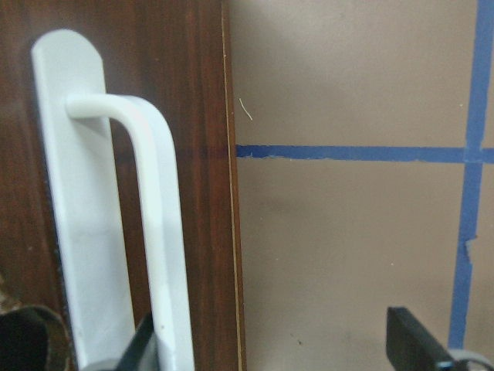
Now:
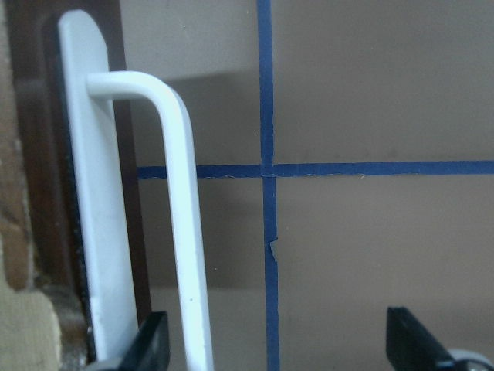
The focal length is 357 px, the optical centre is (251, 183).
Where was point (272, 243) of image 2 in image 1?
[468, 242]
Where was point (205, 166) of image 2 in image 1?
[392, 147]
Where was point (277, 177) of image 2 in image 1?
[485, 164]
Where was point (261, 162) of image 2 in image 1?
[465, 145]
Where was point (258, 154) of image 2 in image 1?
[463, 135]
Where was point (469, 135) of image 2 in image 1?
out of view
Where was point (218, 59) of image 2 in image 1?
[420, 18]
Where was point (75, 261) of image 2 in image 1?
moved
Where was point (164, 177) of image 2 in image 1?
[338, 158]
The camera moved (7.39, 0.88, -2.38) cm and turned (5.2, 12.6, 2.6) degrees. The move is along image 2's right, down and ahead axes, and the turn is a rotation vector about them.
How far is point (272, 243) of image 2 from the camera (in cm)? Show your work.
In image 1: (468, 242)
Lens distortion: small
Corrected for the turn = (468, 242) rotated by (-5.2, -12.6, -2.6) degrees = (377, 261)
Disparity in x = 377 - 272 = 105 px
Pixels from centre = 377 - 251 = 126 px
Depth = (focal length * move right - pixels from centre * move ahead) / disparity = (357 * 7.39 - 126 * (-2.38)) / 105 = (2638.23 - (-299.88)) / 105 = 2938.11 / 105 = 28.0 cm
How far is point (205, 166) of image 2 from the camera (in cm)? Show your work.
In image 1: (392, 147)
Lens distortion: small
Corrected for the turn = (392, 147) rotated by (-5.2, -12.6, -2.6) degrees = (306, 177)
Disparity in x = 306 - 205 = 101 px
Pixels from centre = 306 - 251 = 55 px
Depth = (focal length * move right - pixels from centre * move ahead) / disparity = (357 * 7.39 - 55 * (-2.38)) / 101 = (2638.23 - (-130.9)) / 101 = 2769.13 / 101 = 27.4 cm
